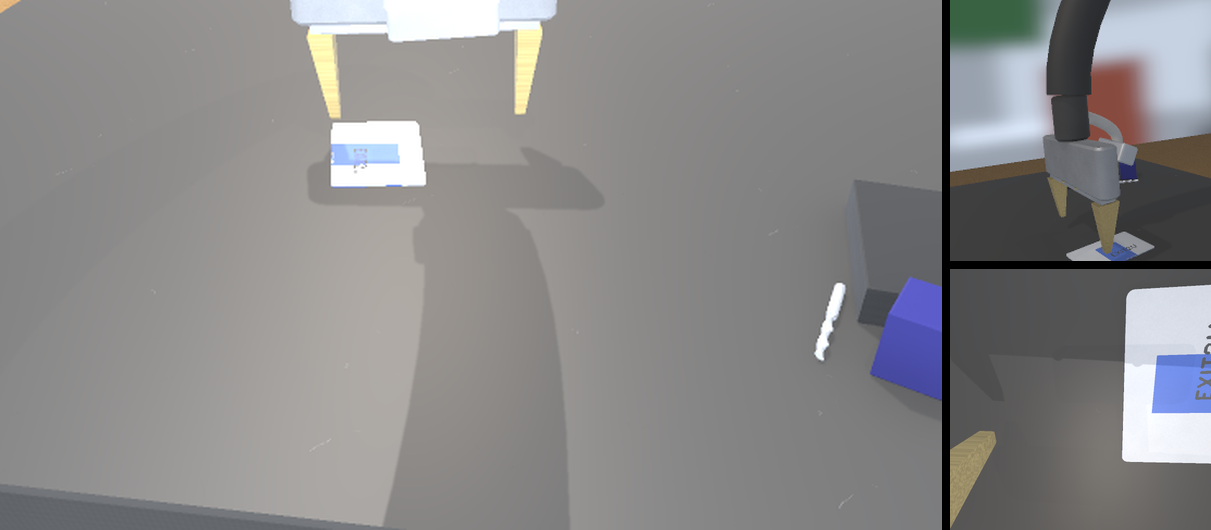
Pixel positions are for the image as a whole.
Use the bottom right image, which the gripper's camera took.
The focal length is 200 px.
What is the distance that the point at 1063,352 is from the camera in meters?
0.092

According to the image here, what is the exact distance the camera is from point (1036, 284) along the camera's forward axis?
0.081m

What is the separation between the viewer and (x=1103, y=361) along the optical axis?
9.2 centimetres

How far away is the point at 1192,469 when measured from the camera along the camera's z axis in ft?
0.371

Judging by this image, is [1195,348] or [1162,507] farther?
[1162,507]

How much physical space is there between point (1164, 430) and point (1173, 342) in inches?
1.73

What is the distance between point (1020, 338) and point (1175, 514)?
0.454 ft

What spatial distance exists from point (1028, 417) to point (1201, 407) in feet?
0.283

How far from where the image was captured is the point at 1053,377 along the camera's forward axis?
0.322 ft

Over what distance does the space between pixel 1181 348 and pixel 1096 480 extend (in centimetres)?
8.7

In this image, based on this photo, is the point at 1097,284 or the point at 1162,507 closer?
the point at 1097,284

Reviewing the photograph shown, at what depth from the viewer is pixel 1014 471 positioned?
0.128 metres

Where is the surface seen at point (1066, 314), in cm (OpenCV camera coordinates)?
(-0.6, -3.6, 8.5)

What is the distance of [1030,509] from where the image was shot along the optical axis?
14.2cm

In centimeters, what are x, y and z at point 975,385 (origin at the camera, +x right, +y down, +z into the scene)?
(-5.3, -0.7, 10.5)

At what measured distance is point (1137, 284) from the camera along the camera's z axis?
0.254 feet
